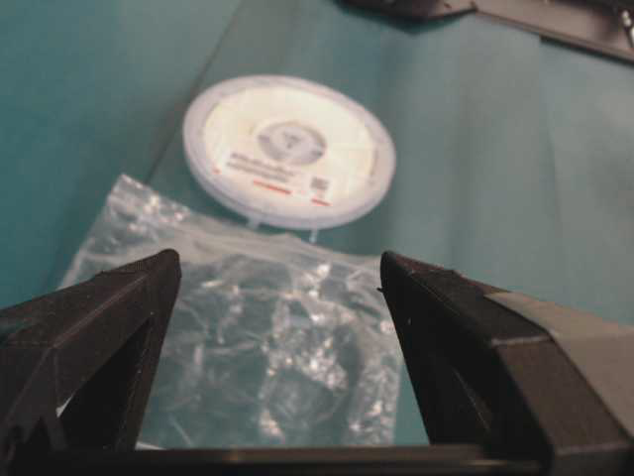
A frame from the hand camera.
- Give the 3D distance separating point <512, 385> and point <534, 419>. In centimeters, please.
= 0.7
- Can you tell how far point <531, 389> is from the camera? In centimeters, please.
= 8.0
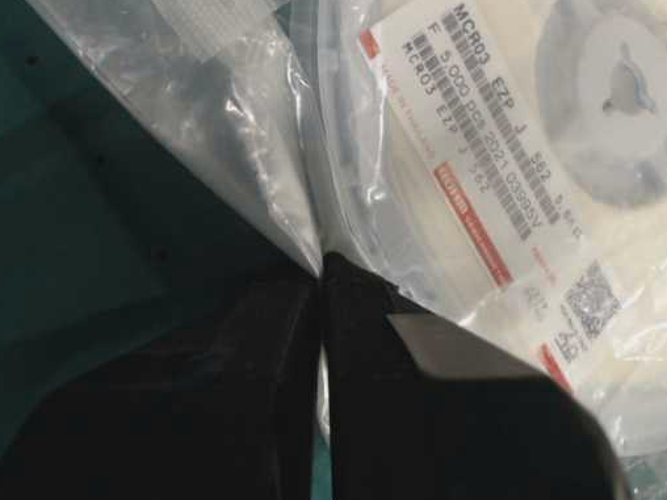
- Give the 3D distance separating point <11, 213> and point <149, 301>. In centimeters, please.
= 3.7
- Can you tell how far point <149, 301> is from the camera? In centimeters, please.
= 14.9
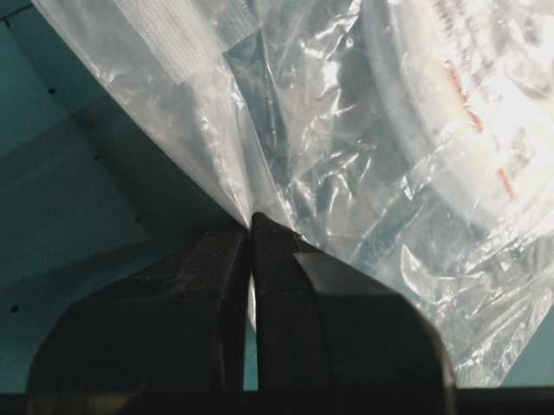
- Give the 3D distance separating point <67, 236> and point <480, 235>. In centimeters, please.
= 13.9
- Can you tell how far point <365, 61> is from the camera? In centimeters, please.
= 17.2
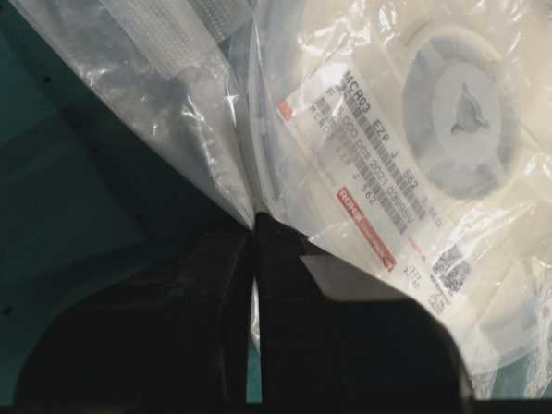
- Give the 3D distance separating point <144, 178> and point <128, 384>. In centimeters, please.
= 9.1
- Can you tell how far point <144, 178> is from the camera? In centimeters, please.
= 14.5
